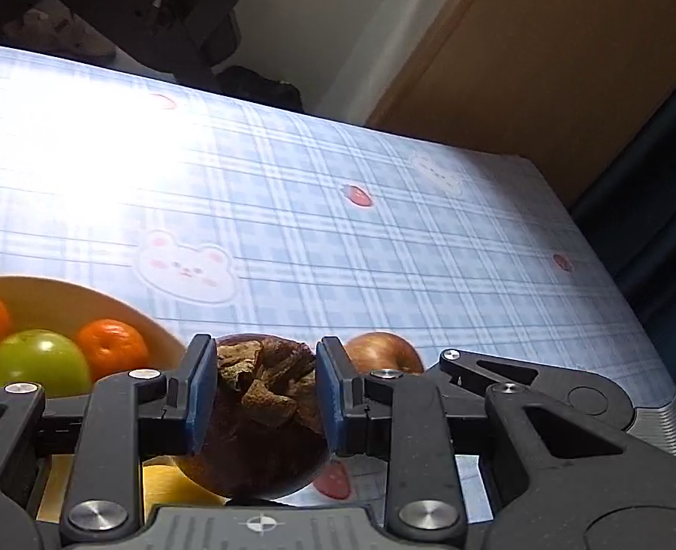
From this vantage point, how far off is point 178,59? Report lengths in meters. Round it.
0.93 meters.
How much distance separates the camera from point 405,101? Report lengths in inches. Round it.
26 inches.
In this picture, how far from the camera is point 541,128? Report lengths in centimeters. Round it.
69 centimeters.
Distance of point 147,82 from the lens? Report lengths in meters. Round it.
0.40 meters.
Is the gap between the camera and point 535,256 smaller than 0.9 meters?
Yes.
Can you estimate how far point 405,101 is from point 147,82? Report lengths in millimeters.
367 millimeters.
